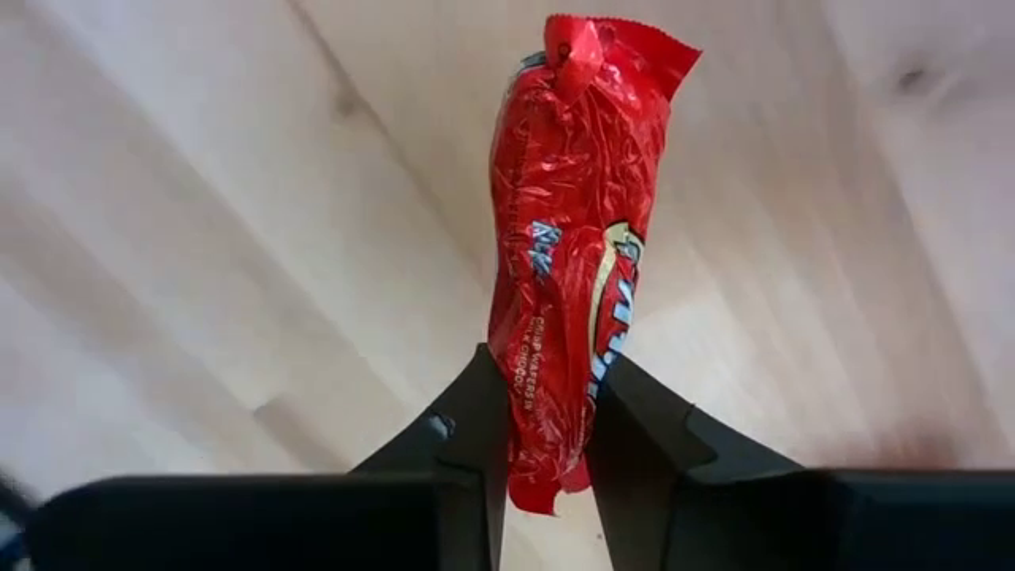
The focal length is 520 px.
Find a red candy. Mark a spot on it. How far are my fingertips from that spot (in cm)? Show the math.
Where the fingertips would meet: at (554, 370), depth ≈ 10.9 cm
Red candy: at (574, 238), depth ≈ 7.6 cm
Ahead = object depth - fingertip depth = 7.6 - 10.9 = -3.3 cm
Right of the fingertips ≈ 0.0 cm
Down from the fingertips ≈ -2.5 cm
Straight-line distance = √(ahead² + right² + down²) = √((-3.3)² + 0.0² + (-2.5)²) = 4.1 cm
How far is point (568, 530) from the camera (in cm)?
16.4
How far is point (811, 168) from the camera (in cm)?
11.2
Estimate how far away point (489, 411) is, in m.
0.074
